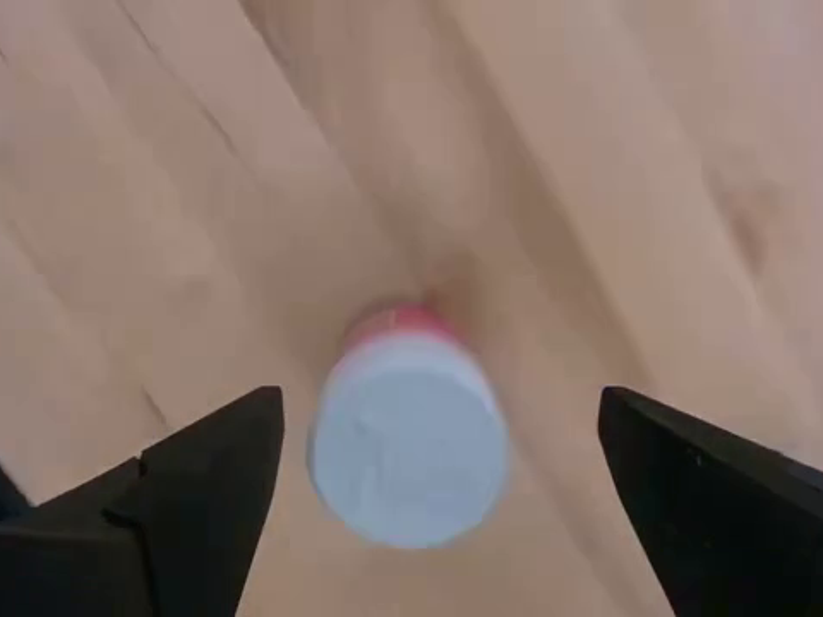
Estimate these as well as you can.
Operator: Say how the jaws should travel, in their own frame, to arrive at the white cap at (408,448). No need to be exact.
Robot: 1 cm to the left, then 0 cm down, then 1 cm back
